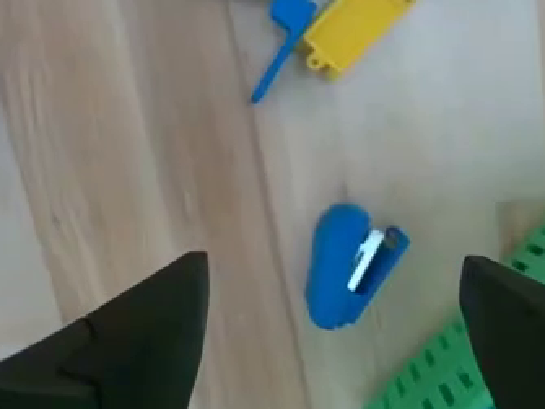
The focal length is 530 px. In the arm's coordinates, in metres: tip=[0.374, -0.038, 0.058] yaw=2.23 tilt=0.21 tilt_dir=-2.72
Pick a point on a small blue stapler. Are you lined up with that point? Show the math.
Small blue stapler: pixel (345, 268)
Going straight down, the gripper lands at: (308, 208)
Gap right in the image ≈ 0.011 m
Gap up in the image ≈ -0.016 m
Image right, in the arm's axes = (cos(yaw), sin(yaw)) = (cos(2.23), sin(2.23)) = (-0.612, 0.790)
Image up, in the arm's axes = (-sin(yaw), cos(yaw)) = (-0.790, -0.612)
Move = gap right × image right + gap up × image up = 0.011 × (-0.612, 0.790) + (-0.016) × (-0.790, -0.612) = (0.006, 0.018) m
New position = tip + move = (0.374, -0.038) + (0.006, 0.018) = (0.380, -0.020) m
Length of the move = √(0.006² + 0.018²) = 0.019 m
Lined up (within 0.02 m)? 0.019 < 0.02, so yes
